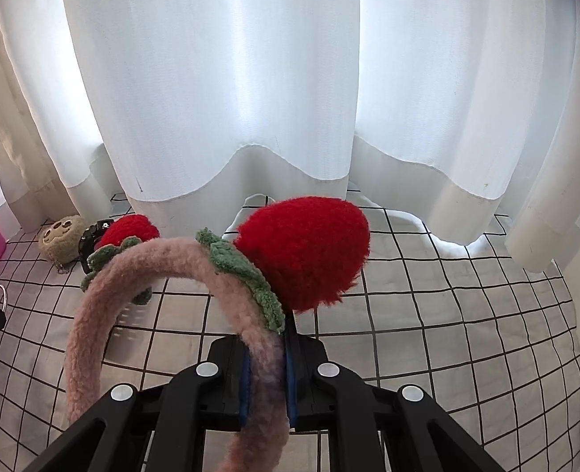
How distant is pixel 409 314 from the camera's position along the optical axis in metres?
0.222

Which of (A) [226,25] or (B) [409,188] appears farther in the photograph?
(B) [409,188]

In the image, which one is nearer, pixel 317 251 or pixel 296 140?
pixel 317 251

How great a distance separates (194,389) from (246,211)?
265 millimetres

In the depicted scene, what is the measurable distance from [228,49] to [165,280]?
9.06 inches

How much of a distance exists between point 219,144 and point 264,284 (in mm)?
185

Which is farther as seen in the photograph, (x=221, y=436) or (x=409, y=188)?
(x=409, y=188)

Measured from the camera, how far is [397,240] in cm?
28.5

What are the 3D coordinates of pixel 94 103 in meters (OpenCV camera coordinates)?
(-0.157, -0.114, 0.164)

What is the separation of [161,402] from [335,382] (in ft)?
0.157

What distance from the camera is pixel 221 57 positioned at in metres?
0.197

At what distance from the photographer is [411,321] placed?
0.218 m

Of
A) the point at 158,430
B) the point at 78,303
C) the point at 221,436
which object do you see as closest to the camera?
the point at 158,430

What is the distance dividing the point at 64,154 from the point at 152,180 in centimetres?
14.4

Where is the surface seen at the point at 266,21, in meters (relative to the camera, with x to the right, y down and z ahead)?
(-0.015, -0.179, 0.176)

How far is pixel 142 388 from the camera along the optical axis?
0.565ft

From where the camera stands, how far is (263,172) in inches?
12.87

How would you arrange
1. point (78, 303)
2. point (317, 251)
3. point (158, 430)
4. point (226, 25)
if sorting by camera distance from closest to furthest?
point (158, 430) < point (317, 251) < point (226, 25) < point (78, 303)

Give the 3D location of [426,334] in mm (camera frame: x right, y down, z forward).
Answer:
(122, 83, 208)

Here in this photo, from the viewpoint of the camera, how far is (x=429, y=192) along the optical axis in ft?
0.890

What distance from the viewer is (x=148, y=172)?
210mm

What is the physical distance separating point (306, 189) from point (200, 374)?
0.213m

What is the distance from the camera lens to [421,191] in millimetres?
279
